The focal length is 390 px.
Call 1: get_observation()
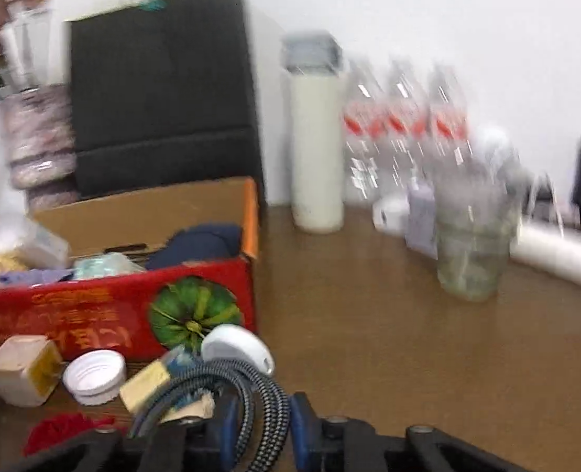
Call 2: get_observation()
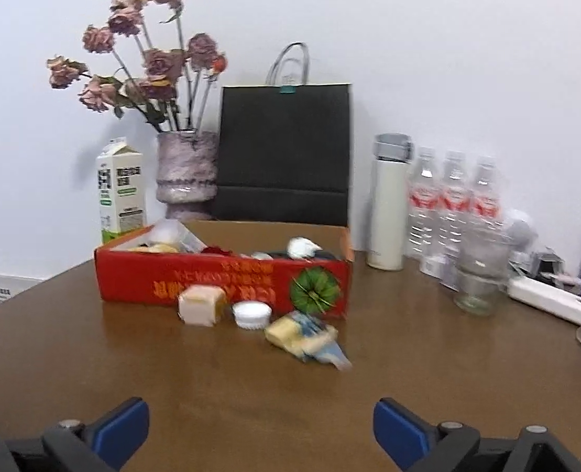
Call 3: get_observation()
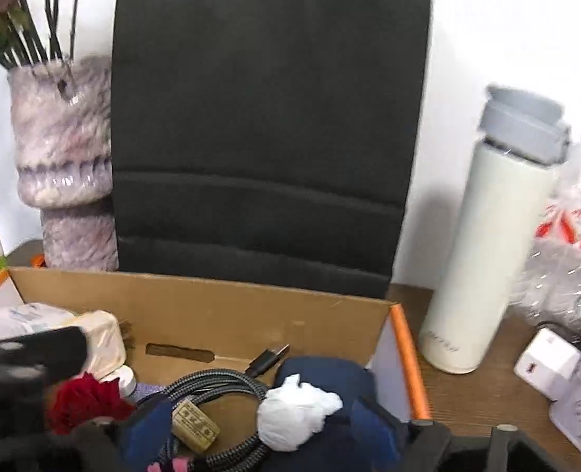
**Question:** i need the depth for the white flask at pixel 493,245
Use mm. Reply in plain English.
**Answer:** Roughly 255 millimetres.

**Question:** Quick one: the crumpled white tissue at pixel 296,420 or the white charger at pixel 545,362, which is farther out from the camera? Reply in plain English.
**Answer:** It's the white charger.

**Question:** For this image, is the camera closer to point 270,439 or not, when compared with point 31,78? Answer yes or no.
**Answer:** Yes.

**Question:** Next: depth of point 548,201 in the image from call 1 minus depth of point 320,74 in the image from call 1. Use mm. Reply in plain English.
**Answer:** Point 548,201 in the image from call 1 sits 105 millimetres further back.

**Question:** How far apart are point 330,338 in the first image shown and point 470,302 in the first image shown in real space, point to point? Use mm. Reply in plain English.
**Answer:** Close to 130 millimetres.

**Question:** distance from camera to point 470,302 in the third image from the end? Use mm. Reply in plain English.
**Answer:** Looks like 299 millimetres.

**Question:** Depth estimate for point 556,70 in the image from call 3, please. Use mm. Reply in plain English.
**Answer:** 309 millimetres, roughly.

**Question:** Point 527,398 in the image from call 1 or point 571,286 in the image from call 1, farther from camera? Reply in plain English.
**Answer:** Point 571,286 in the image from call 1 is farther.

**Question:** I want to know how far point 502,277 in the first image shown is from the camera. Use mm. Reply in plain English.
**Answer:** Depth: 341 millimetres.

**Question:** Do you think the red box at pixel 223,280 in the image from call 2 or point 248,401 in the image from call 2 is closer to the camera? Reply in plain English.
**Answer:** It looks like point 248,401 in the image from call 2 is nearer.

